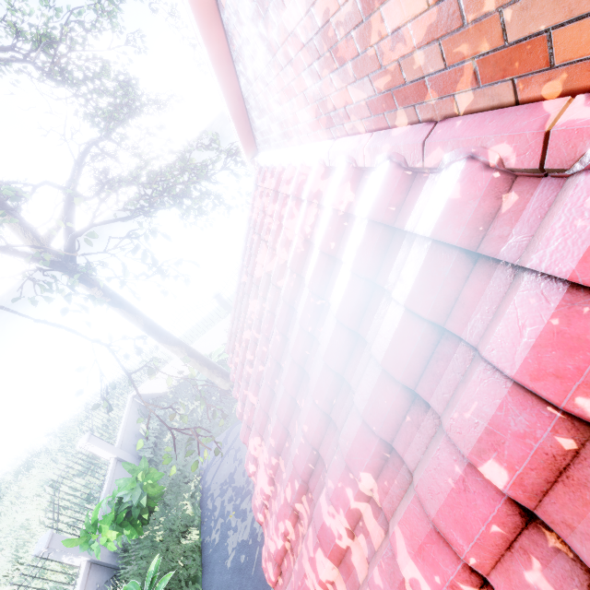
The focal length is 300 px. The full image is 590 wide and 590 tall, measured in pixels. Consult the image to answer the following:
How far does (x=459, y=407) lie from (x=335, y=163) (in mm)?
2357

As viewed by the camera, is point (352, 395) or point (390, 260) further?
point (352, 395)

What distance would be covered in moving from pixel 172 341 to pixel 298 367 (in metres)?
8.53

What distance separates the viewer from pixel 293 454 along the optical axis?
2977mm

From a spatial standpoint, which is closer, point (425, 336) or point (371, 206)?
point (425, 336)

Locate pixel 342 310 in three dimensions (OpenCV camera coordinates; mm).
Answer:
(378, 121, 2350)

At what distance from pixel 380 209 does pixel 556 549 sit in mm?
1832

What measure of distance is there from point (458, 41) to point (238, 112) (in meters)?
4.18

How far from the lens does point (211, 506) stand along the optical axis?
861 cm

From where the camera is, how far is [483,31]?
1.19 meters

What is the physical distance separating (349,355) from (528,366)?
1333mm

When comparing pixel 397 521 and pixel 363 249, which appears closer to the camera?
pixel 397 521

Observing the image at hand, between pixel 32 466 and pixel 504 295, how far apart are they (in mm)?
24377

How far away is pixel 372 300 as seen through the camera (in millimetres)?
2148

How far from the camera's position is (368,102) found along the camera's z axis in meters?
2.10

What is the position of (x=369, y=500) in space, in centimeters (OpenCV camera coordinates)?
(50, 138, 198)

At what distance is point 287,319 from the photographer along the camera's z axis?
3.65 metres

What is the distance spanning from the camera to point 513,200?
4.28ft

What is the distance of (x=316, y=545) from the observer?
2412 mm

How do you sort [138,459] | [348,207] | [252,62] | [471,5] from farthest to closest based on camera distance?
[138,459], [252,62], [348,207], [471,5]

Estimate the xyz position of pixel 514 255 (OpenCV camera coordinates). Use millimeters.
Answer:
(931, -166, 1249)

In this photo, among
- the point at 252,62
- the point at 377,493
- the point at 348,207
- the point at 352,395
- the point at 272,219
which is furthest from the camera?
the point at 272,219

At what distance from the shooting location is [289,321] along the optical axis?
143 inches
